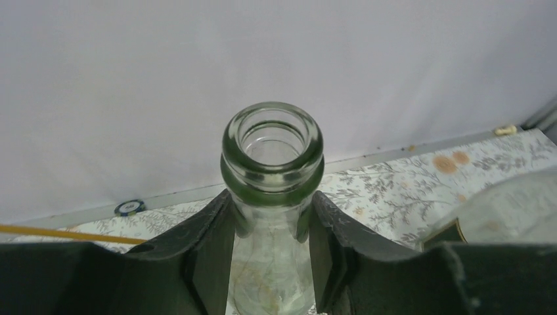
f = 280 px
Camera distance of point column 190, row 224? 0.095 metres
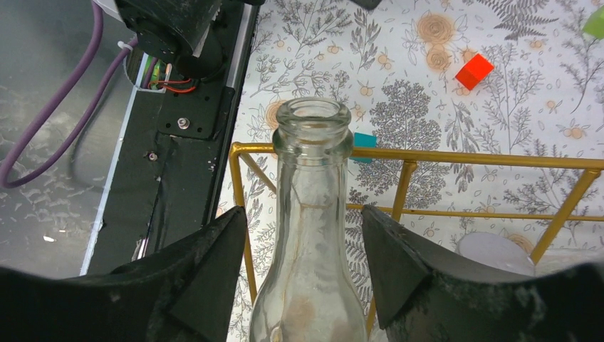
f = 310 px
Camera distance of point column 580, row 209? 0.335 metres
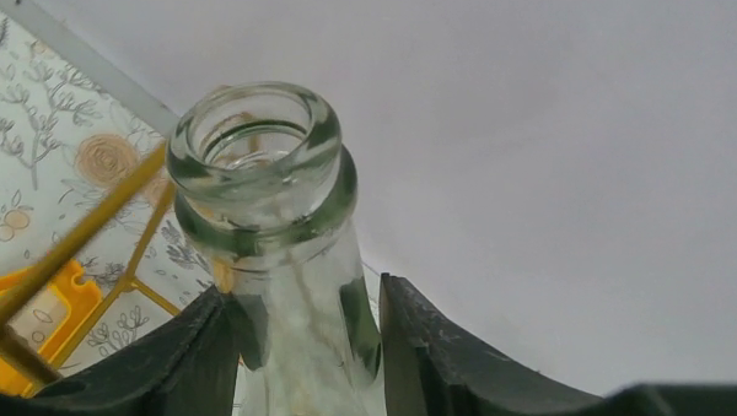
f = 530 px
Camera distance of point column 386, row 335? 0.122 metres
